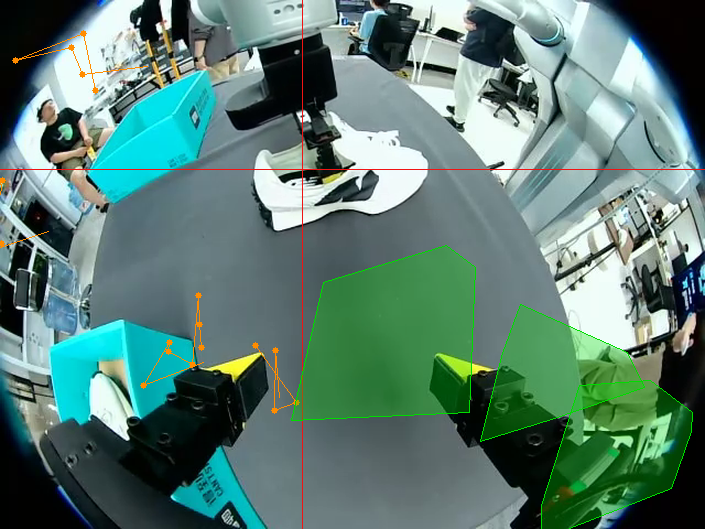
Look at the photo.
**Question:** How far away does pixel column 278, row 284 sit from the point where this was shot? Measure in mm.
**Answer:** 313

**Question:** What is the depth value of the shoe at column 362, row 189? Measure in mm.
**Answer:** 324

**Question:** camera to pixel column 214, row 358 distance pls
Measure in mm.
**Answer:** 265

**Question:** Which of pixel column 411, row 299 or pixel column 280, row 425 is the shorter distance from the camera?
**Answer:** pixel column 280, row 425

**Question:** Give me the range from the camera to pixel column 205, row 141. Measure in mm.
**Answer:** 434

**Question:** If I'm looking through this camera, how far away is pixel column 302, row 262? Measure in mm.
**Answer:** 328

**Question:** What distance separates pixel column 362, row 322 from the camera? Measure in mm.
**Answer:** 302

